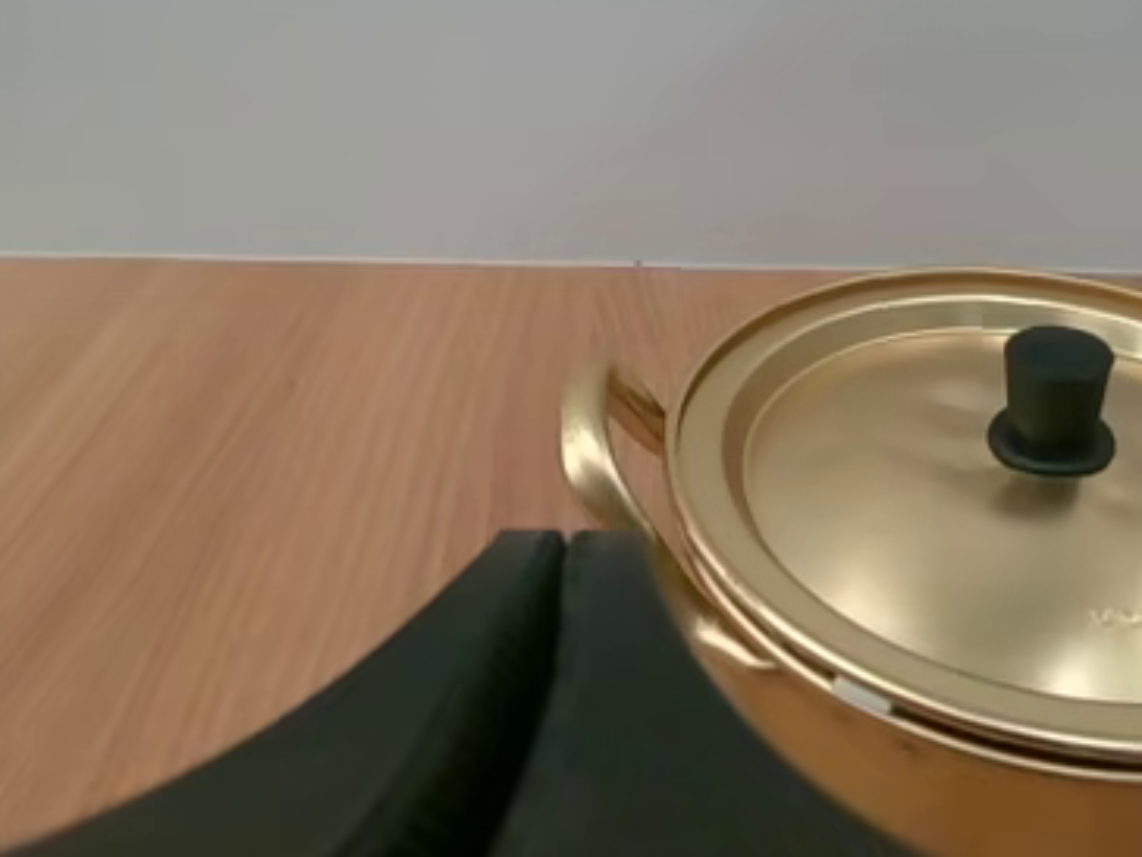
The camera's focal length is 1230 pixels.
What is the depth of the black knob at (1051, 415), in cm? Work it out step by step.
Physical size ~ 3.2 cm
Edge pixels: (1051, 328), (1051, 475)
Size in pixels = 475 - 328 = 147 px
Depth = focal length * physical size / size in pixels = 1230 * 3.2 / 147 = 26.8 cm
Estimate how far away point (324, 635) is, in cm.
31.8
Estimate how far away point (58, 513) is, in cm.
35.8
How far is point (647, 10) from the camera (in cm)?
46.0
